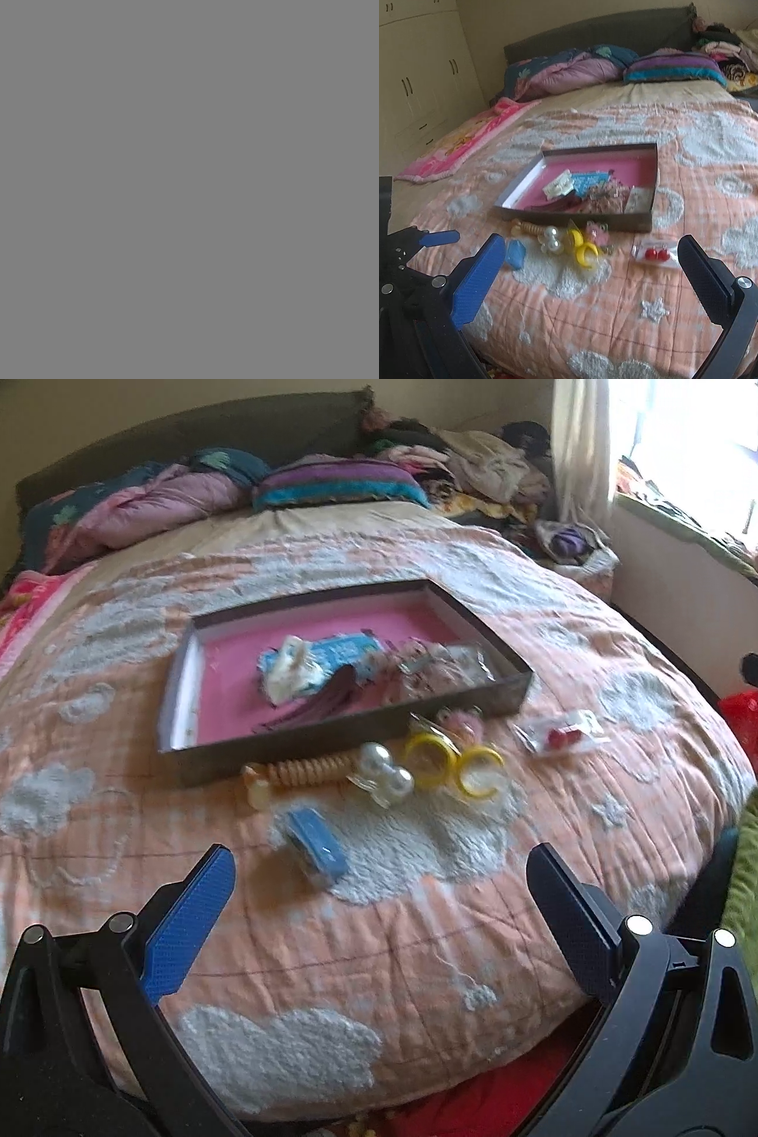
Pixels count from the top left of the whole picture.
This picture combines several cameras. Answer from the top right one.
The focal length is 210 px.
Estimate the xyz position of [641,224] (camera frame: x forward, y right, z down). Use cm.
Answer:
(29.9, 10.7, 5.4)

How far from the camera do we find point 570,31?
179.6cm

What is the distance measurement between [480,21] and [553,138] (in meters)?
2.772

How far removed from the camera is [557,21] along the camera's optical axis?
187.1cm

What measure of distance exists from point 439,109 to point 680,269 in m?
2.860

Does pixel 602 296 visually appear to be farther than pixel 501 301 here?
No

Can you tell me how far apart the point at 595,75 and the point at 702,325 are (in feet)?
4.783

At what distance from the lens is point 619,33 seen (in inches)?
64.19

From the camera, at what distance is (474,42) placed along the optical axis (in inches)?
90.48

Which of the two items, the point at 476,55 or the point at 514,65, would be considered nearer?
the point at 514,65

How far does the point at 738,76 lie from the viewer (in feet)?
3.276

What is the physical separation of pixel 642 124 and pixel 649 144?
0.217m

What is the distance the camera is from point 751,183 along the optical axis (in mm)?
289

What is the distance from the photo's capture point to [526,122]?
94.9 cm

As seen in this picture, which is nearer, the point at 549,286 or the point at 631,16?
the point at 549,286

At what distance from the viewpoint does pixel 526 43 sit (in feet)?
6.649

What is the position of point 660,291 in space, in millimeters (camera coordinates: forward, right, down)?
(226, 110, 129)
